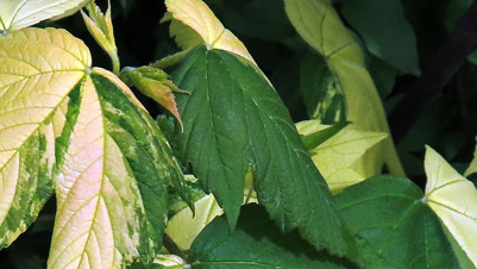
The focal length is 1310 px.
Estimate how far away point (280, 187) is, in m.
0.31
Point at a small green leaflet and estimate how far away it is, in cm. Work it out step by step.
Position in the image: (253, 145)
Endpoints: (186, 57), (338, 255)
Size in the image = sqrt((338 - 186)^2 + (255 - 57)^2) = 250 px
Actual size: about 5.8 cm
Distance from the camera = focal length * actual size / size in the image = 1310 * 5.8 / 250 = 30.4 cm
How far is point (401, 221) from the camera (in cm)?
37.0
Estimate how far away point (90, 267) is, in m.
0.28
